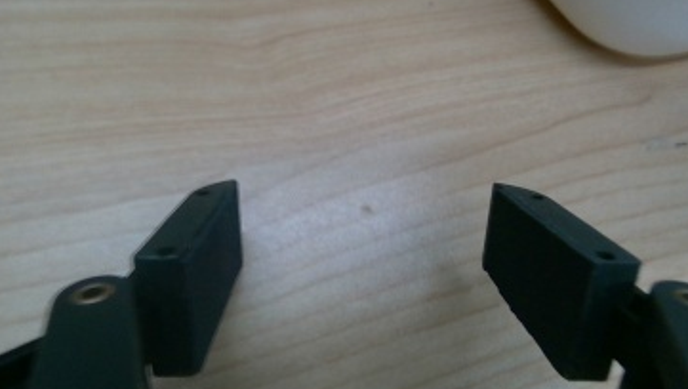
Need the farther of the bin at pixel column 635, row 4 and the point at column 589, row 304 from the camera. bin at pixel column 635, row 4
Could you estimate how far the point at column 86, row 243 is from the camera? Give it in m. 0.102
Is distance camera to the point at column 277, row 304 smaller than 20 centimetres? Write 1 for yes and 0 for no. 1
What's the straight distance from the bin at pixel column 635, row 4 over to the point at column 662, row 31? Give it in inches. 0.5
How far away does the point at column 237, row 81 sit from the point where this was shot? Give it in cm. 13.3
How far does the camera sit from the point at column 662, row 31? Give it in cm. 15.0
